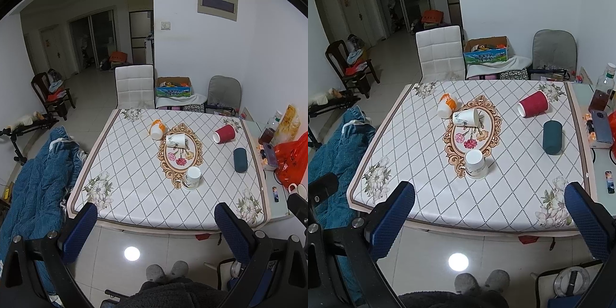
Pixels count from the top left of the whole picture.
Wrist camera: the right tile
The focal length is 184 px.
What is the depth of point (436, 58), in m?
1.444
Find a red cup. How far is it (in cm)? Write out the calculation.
Pixel: (533, 104)
Edge pixels: (518, 113), (547, 98)
Span in the image = √((547 - 518)² + (113 - 98)²) = 33 px
True span ≈ 12.7 cm
Depth = focal length × true span / span in the image = 184 × 12.7 / 33 = 70.8 cm
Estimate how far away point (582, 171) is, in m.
0.546
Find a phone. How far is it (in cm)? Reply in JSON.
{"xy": [601, 127], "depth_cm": 58.3}
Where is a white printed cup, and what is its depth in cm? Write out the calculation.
Pixel: (466, 117)
Edge pixels: (452, 118), (479, 118)
Span in the image = 479 - 452 = 27 px
True span ≈ 10.4 cm
Depth = focal length × true span / span in the image = 184 × 10.4 / 27 = 70.9 cm
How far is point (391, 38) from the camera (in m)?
4.077
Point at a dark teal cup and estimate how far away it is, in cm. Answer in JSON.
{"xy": [551, 136], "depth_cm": 58.5}
